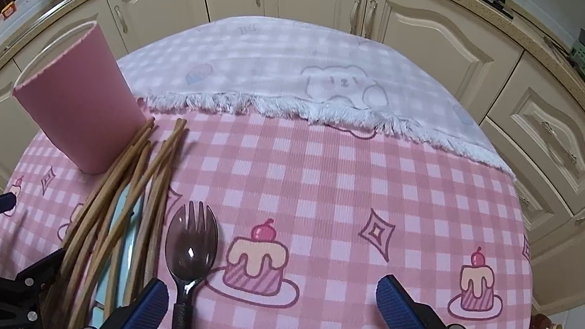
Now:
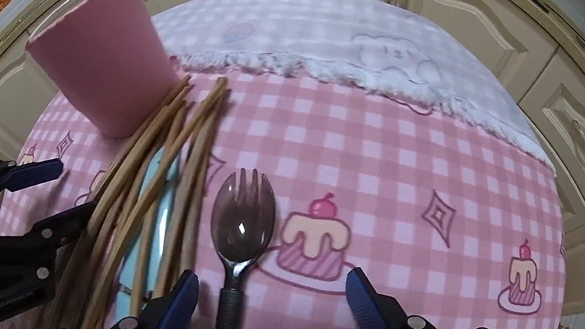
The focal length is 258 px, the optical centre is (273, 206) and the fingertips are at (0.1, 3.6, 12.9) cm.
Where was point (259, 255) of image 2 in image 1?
[206, 275]
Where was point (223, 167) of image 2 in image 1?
[179, 199]
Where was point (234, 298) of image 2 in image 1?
[185, 311]
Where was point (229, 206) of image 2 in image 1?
[180, 233]
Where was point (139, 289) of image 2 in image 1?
[110, 305]
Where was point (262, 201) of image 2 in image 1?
[208, 228]
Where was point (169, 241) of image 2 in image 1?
[134, 264]
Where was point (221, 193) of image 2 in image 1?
[173, 223]
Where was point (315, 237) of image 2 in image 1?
[256, 258]
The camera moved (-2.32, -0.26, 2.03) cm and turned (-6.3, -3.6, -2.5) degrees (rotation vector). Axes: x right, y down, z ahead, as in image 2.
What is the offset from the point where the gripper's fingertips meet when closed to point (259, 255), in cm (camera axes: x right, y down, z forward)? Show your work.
In image 1: (206, 275)
Lens distortion: too large to triangulate
Depth ≈ 12.7 cm
Right of the camera = (x - centre x) · depth / focal length = (259 - 273) · 12.7 / 258 = -0.7 cm
Down from the camera = (y - centre y) · depth / focal length = (255 - 206) · 12.7 / 258 = 2.4 cm
From the fingertips = (right, down, depth) - fingertips = (-0.7, 2.4, 12.7) - (0.1, 3.6, 12.9) = (-0.8, -1.2, -0.2) cm
Between the fingers? maybe
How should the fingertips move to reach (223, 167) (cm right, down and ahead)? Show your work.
In image 1: (179, 199)
Lens distortion: too large to triangulate
Depth ≈ 15.2 cm
Right of the camera = (x - centre x) · depth / focal length = (223 - 273) · 15.2 / 258 = -2.9 cm
Down from the camera = (y - centre y) · depth / focal length = (167 - 206) · 15.2 / 258 = -2.3 cm
From the fingertips = (right, down, depth) - fingertips = (-2.9, -2.3, 15.2) - (0.1, 3.6, 12.9) = (-3.0, -5.9, 2.3) cm
Between the fingers? no
